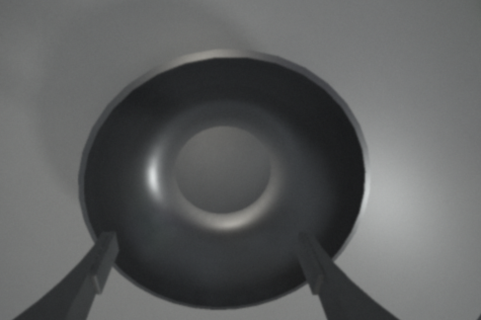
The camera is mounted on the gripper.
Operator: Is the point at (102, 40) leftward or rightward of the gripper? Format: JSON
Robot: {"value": "left"}
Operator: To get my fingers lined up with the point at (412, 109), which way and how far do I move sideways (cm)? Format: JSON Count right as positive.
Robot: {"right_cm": 14.1}
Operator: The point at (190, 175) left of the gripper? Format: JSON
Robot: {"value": true}
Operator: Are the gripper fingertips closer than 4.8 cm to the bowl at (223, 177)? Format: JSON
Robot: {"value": false}
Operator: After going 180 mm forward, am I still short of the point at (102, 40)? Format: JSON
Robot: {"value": false}
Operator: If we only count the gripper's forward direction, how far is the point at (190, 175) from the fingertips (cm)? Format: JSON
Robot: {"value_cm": 7.0}
